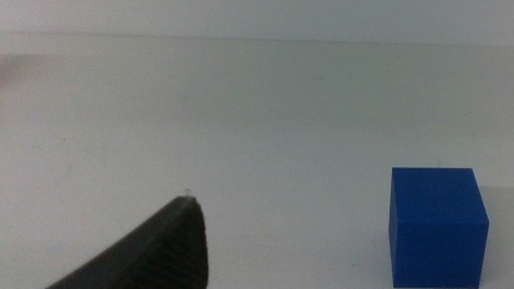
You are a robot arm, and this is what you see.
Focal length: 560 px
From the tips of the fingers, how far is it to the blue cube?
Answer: approx 0.194 m
